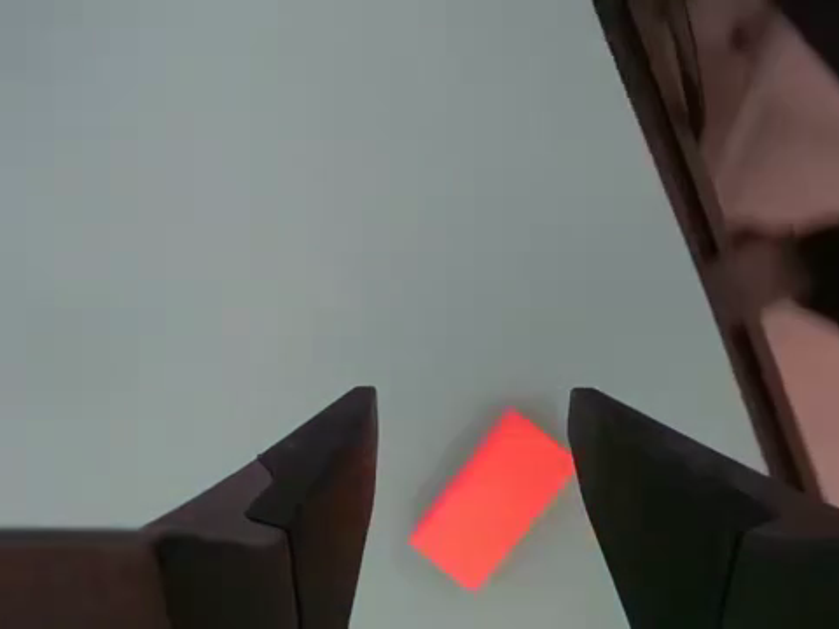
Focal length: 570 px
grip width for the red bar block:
1.4 in
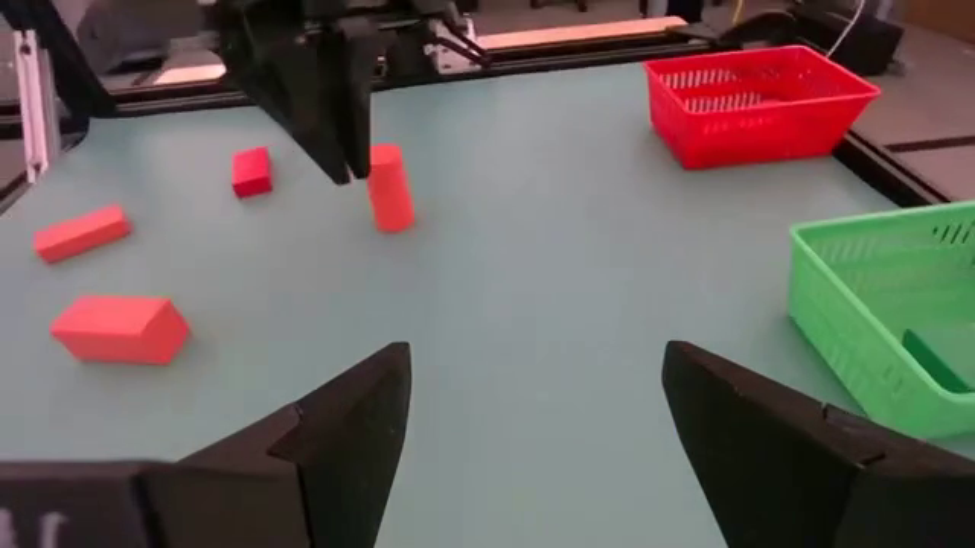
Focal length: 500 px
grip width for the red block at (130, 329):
1.5 in
